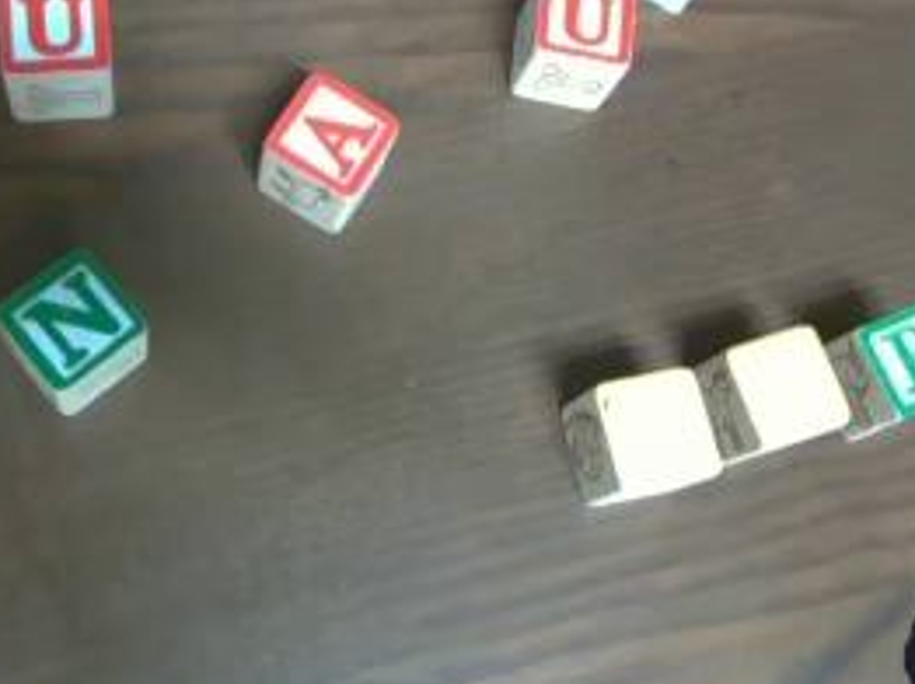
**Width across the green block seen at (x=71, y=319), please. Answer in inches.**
About 1.2 inches.

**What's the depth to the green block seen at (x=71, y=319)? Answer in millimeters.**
About 289 millimeters.

